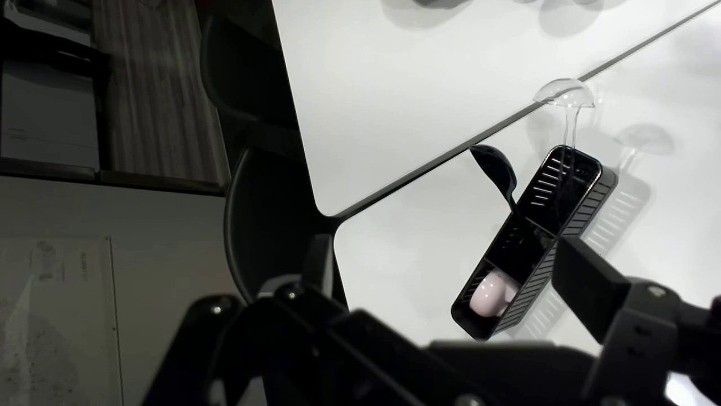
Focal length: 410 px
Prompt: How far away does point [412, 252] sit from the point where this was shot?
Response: 73.9 cm

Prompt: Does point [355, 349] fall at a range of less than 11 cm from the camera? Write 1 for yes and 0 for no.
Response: 1

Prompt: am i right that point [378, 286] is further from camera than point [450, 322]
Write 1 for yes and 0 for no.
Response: 1

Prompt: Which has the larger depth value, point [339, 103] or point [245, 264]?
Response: point [245, 264]

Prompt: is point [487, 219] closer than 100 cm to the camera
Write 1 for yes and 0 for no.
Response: 1

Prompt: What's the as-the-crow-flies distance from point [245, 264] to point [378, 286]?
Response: 41.0 cm

